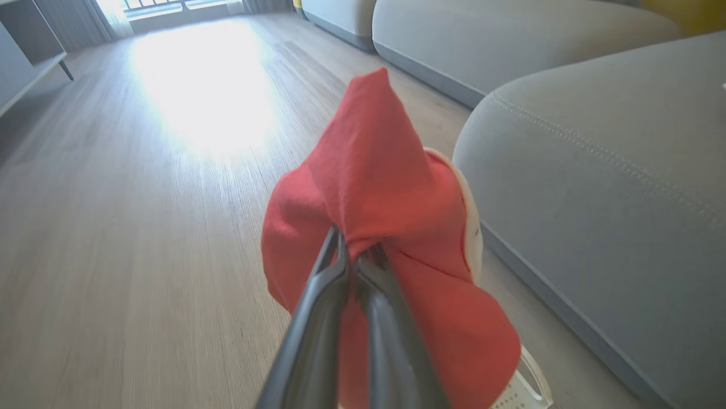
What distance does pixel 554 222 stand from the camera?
15.89 inches

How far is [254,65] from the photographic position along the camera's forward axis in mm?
1643

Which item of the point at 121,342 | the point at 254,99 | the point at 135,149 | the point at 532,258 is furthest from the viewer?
the point at 254,99

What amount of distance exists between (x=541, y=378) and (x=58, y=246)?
44.26 inches

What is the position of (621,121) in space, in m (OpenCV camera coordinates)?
(0.345, -0.099, 0.353)

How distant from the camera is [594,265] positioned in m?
0.36

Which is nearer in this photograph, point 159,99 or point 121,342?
point 121,342

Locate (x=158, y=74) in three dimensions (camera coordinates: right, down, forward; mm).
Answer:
(-1235, -744, 1659)

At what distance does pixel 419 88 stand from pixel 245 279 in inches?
43.34

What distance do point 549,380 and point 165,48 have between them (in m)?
2.84

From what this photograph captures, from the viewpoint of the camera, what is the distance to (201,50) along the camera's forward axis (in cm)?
196.0

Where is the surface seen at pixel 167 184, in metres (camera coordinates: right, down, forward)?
(-0.622, -0.037, 0.883)

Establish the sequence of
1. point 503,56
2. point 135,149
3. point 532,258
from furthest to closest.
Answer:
point 135,149
point 503,56
point 532,258

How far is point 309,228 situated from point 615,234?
0.40m

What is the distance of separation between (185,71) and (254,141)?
3.501 ft

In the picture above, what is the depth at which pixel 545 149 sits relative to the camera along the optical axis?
1.303ft

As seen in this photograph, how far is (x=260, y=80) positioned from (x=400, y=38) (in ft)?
2.46

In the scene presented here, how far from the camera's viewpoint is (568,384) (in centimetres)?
44.0

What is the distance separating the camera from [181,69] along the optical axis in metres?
1.70

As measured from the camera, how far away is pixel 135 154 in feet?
3.38

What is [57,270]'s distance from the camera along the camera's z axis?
66.8 cm

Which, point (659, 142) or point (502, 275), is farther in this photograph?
point (502, 275)

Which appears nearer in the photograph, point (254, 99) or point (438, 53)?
point (438, 53)
